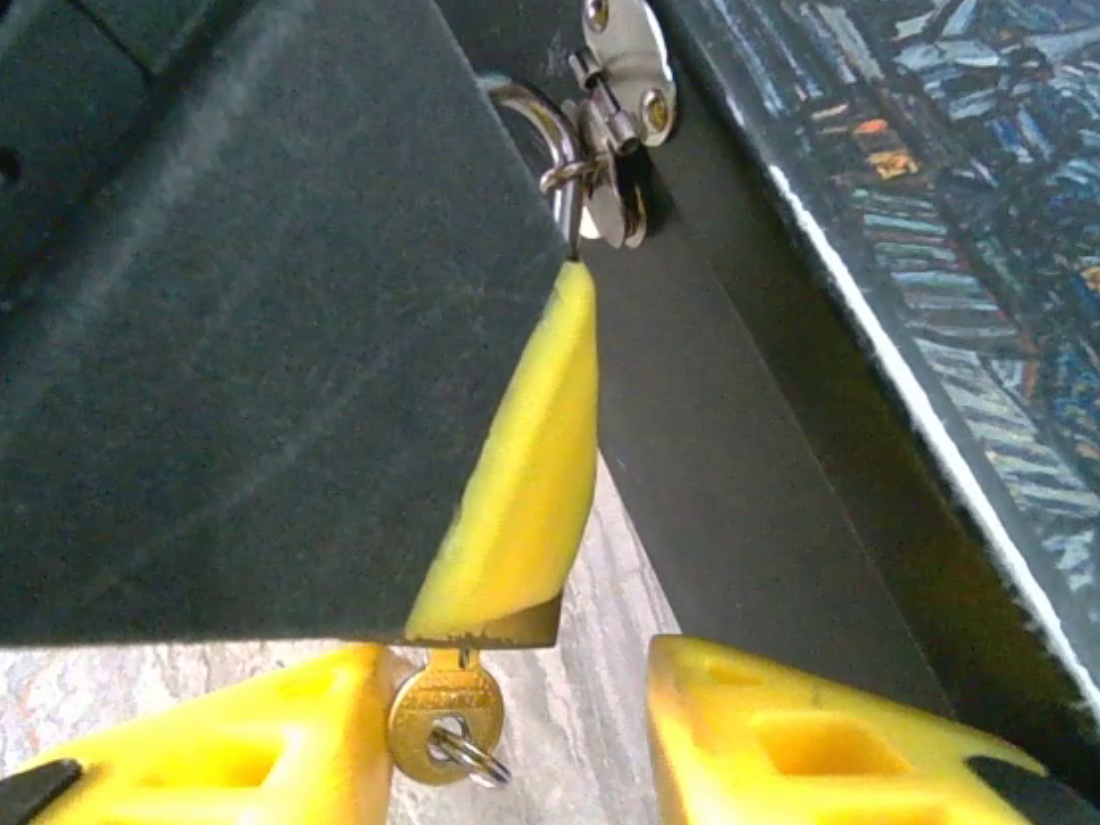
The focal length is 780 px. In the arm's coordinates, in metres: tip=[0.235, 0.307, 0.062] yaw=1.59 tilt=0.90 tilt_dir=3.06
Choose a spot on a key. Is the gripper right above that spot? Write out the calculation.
Key: pixel (444, 714)
Where the gripper would land: (491, 702)
Gap right in the image ≈ -0.010 m
Gap up in the image ≈ -0.004 m
Image right, in the arm's axes = (cos(yaw), sin(yaw)) = (cos(1.59), sin(1.59)) = (-0.019, 1.000)
Image up, in the arm's axes = (-sin(yaw), cos(yaw)) = (-1.000, -0.019)
Move = gap right × image right + gap up × image up = -0.010 × (-0.019, 1.000) + (-0.004) × (-1.000, -0.019) = (0.004, -0.010) m
New position = tip + move = (0.235, 0.307) + (0.004, -0.010) = (0.239, 0.297) m
Distance to move = √(0.004² + (-0.010)²) = 0.011 m
Lined up (within 0.02 m)? 0.011 < 0.02, so yes
